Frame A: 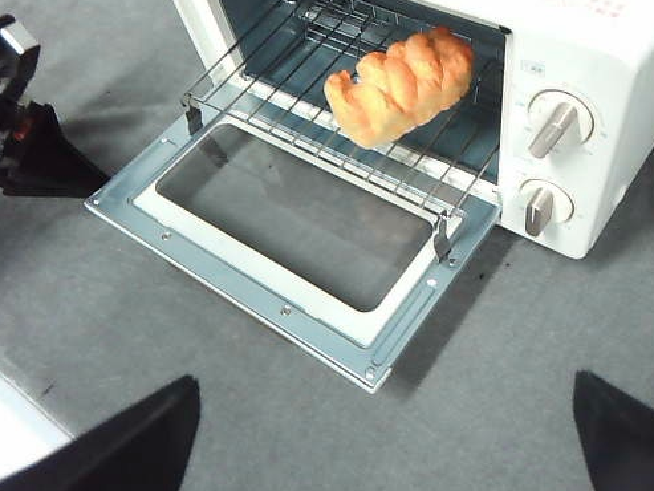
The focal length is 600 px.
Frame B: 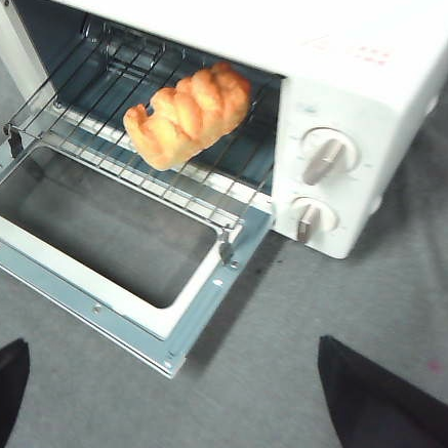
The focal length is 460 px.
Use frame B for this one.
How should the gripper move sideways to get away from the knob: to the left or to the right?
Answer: Left
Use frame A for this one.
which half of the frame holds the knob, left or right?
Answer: Right
